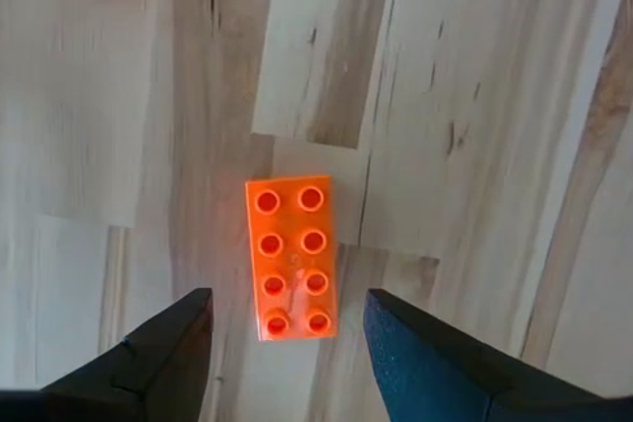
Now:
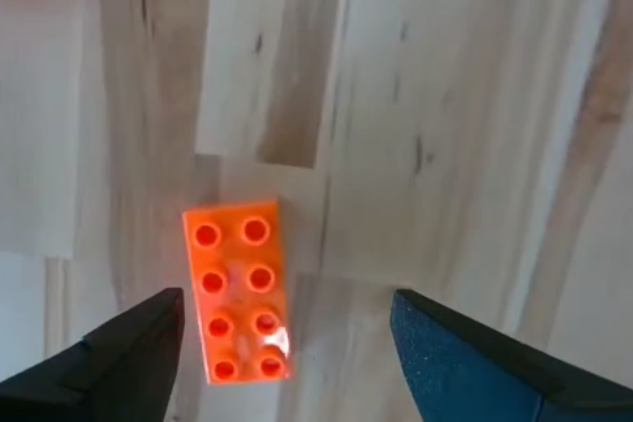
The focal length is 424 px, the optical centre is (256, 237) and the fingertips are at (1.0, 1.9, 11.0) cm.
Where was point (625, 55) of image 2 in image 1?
[632, 54]
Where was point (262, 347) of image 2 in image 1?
[312, 304]
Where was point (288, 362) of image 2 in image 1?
[334, 320]
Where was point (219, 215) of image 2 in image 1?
[279, 184]
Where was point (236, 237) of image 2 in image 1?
[293, 204]
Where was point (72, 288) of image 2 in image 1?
[131, 254]
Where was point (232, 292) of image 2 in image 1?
[287, 253]
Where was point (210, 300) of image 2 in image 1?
[266, 260]
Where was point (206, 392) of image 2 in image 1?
[253, 350]
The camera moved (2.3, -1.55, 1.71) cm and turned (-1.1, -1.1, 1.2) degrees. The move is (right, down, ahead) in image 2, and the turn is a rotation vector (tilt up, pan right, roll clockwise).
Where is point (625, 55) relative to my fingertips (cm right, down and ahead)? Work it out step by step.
Same point in image 1: (632, 54)
Lens distortion: small
With the camera's turn undone = (632, 54) rotated by (1.1, 1.1, -1.2) degrees = (646, 33)
Disparity in y = 33 − 55 = -22 px
Pixels from centre = 33 − 237 = -204 px
Depth = (focal length × move down − pixels from centre × move ahead) ÷ disparity = (424 × (-1.55) − (-204) × 1.71) ÷ (-22) = (-657.2 − (-348.84)) ÷ (-22) = -308.36 ÷ (-22) = 14.0 cm
Right of the camera ≈ 12.4 cm
Down from the camera ≈ -6.1 cm
Offset = (right, down, depth) − fingertips = (12.4, -6.1, 14.0) − (1.0, 1.9, 11.0) = (11.4, -8.0, 3.0) cm
Between the fingers? no
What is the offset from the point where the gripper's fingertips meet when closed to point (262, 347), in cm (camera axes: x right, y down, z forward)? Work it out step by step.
Same point in image 1: (312, 304)
Lens distortion: small
With the camera's turn undone = (312, 304) rotated by (1.1, 1.1, -1.2) degrees = (321, 295)
Disparity in x = 321 − 262 = 59 px
Pixels from centre = 321 − 256 = 65 px
Depth = (focal length × move right − pixels from centre × move ahead) ÷ disparity = (424 × 2.3 − 65 × 1.71) ÷ 59 = (975.2 − 111.15) ÷ 59 = 864.05 ÷ 59 = 14.6 cm
Right of the camera = (x − centre x) × depth ÷ focal length = (262 − 256) × 14.6 ÷ 424 = 0.2 cm
Down from the camera = (y − centre y) × depth ÷ focal length = (347 − 237) × 14.6 ÷ 424 = 3.8 cm
Offset = (right, down, depth) − fingertips = (0.2, 3.8, 14.6) − (1.0, 1.9, 11.0) = (-0.8, 1.9, 3.6) cm
Between the fingers? no
